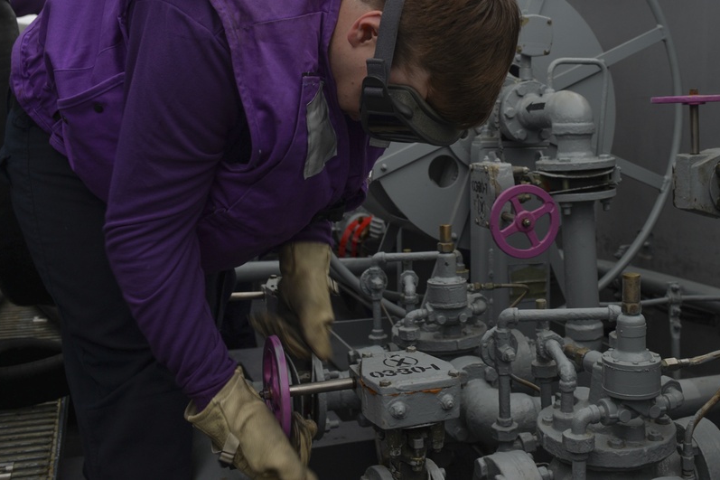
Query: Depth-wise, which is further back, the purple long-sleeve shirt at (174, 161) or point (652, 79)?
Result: Point (652, 79).
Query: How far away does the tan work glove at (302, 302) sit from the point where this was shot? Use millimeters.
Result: 2246 millimeters.
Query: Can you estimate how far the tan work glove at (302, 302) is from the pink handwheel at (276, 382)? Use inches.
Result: 11.1 inches.
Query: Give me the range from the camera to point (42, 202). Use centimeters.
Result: 199.6 centimeters.
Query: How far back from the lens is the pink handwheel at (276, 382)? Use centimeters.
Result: 198.5 centimeters.
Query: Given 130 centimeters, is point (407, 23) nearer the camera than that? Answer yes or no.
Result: No.
